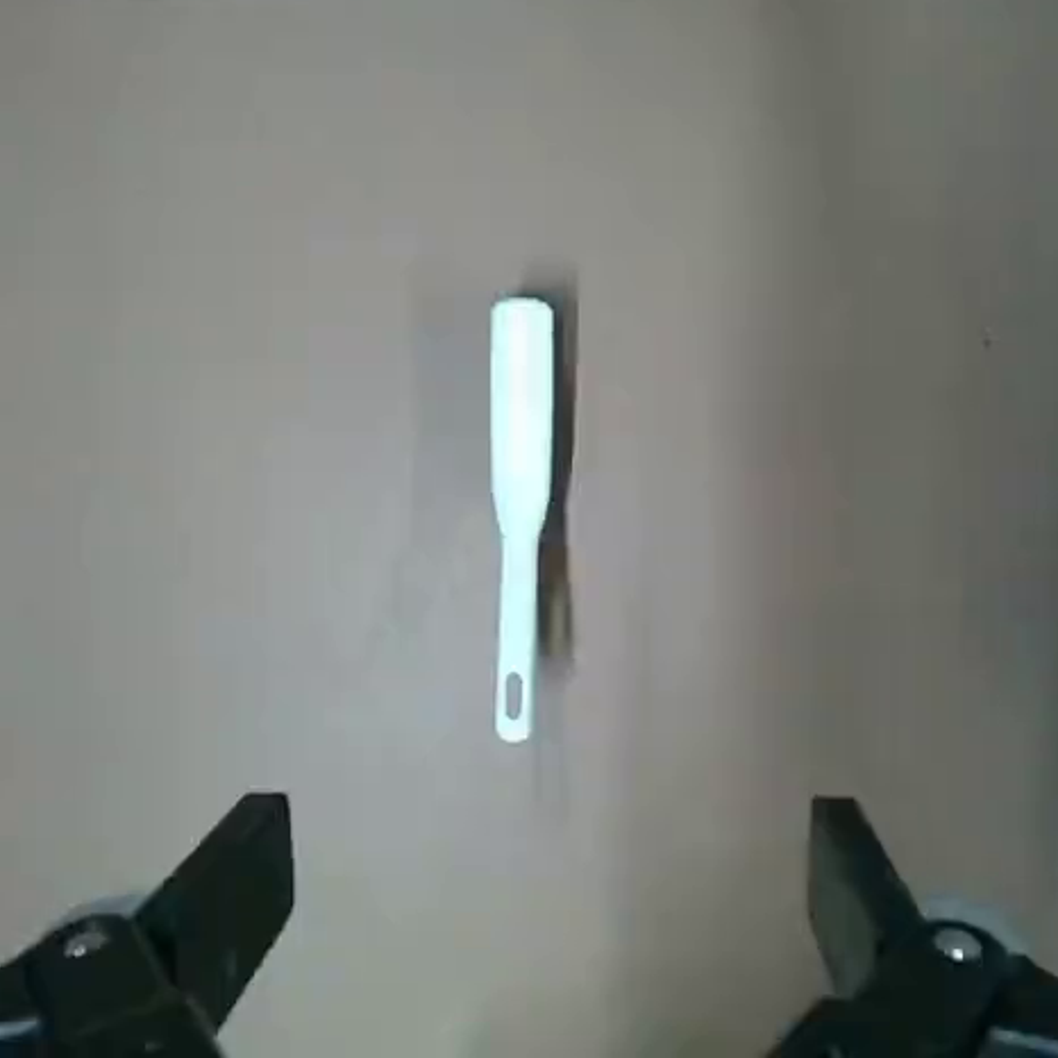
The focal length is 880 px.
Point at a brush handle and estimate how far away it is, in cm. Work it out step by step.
Position in the image: (521, 552)
Opposite edges: (513, 741), (521, 541)
Apparent span = √((521 − 513)² + (741 − 541)²) = 200 px
Real span ≈ 12.5 cm
Distance from the camera = focal length × real span / apparent span = 880 × 12.5 / 200 = 55.0 cm
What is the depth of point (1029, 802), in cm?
62.8
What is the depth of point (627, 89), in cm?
57.7
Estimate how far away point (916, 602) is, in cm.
61.2
